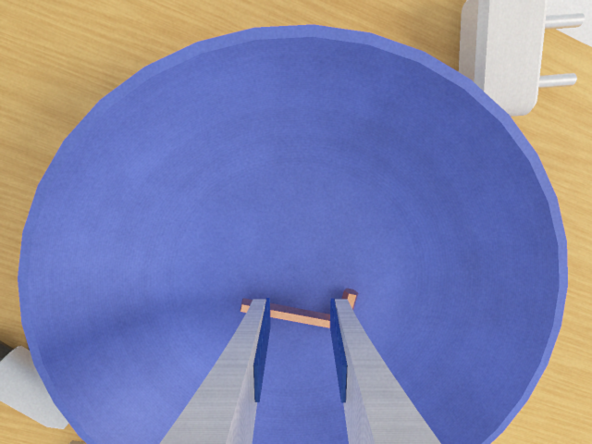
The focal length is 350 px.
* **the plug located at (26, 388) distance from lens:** 14.0 centimetres
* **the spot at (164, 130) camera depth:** 11.1 centimetres
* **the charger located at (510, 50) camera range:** 11.3 centimetres
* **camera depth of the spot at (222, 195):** 13.3 centimetres
